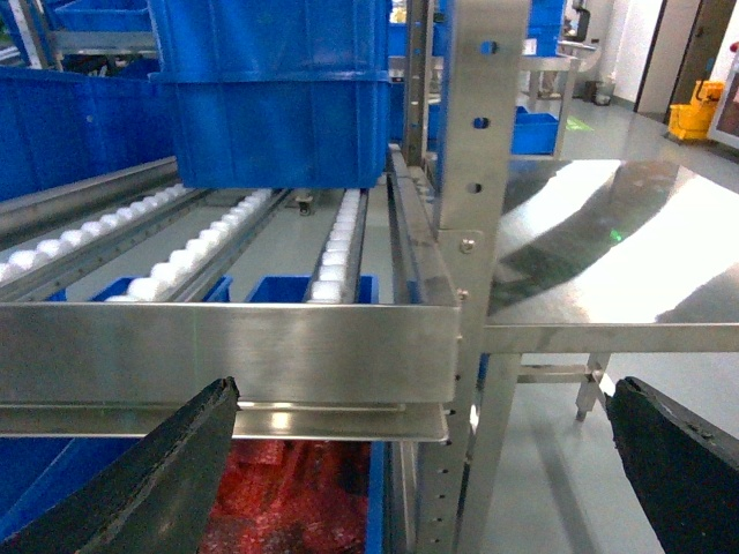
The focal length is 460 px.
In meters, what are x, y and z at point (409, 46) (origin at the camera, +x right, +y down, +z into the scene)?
(0.062, -0.464, 0.894)

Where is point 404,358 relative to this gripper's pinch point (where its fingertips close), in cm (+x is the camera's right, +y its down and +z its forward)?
(0.7, 2.0, 17.8)

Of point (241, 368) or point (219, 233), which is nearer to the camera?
point (241, 368)

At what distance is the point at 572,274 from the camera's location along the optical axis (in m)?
0.579

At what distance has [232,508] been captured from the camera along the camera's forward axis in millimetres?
693

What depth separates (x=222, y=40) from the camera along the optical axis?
0.650m

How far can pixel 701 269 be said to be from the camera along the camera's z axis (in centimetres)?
58.7

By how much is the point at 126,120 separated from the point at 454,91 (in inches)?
28.42

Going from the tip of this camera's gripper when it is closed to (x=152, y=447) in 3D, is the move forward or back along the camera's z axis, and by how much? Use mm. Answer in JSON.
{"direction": "back", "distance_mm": 26}

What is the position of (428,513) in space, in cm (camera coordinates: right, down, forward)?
(6.8, 29.8, 60.9)

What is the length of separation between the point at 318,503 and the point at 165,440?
2.278 feet

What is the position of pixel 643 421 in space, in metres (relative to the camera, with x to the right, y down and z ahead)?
(0.051, 0.026, 0.088)

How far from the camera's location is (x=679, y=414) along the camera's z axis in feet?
0.284

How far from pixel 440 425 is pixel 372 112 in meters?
0.504

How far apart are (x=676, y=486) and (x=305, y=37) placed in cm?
69.4

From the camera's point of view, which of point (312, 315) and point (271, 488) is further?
point (271, 488)

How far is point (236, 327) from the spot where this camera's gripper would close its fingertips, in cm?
19.5

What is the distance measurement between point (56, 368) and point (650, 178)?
99.2 centimetres

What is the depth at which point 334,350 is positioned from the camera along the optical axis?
278 millimetres

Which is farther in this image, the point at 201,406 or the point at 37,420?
the point at 37,420

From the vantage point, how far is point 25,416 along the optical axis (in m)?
0.309

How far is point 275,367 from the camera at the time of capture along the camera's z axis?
28.3cm

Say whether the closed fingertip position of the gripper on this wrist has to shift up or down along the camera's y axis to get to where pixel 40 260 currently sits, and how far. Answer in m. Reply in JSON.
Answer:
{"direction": "up", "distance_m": 0.048}

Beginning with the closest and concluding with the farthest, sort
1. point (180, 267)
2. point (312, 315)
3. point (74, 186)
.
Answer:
point (312, 315), point (180, 267), point (74, 186)

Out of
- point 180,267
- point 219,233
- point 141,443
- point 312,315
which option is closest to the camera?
point 141,443

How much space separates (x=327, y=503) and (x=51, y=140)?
65.7 cm

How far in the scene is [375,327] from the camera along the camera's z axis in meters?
0.272
